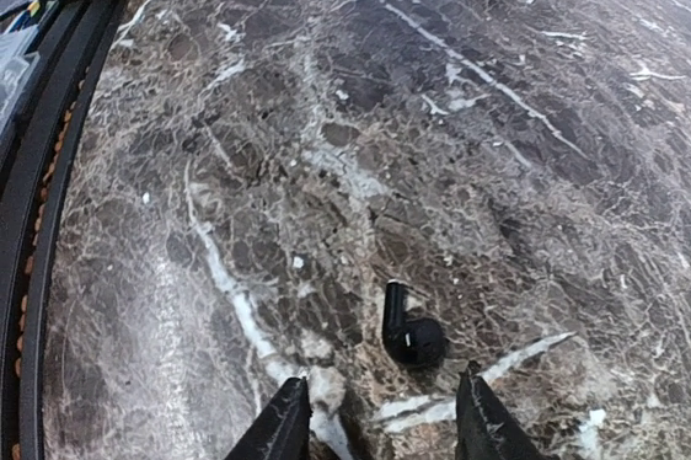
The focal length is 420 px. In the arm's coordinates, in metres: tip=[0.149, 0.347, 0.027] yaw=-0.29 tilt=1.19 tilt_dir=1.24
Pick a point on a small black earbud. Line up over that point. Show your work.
Small black earbud: at (416, 342)
Spot straight below the gripper: (375, 413)
Gap right in the image ≈ 0.011 m
Gap up in the image ≈ 0.019 m
Image right, in the arm's axes = (cos(yaw), sin(yaw)) = (cos(-0.29), sin(-0.29)) = (0.958, -0.286)
Image up, in the arm's axes = (-sin(yaw), cos(yaw)) = (0.286, 0.958)
Move = gap right * image right + gap up * image up = 0.011 * (0.958, -0.286) + 0.019 * (0.286, 0.958) = (0.016, 0.015) m
Goal = tip + move = (0.149, 0.347) + (0.016, 0.015) = (0.165, 0.362) m
Distance to move = sqrt(0.016^2 + 0.015^2) = 0.022 m
Lined up already (within 0.02 m)? 0.022 >= 0.02, so no
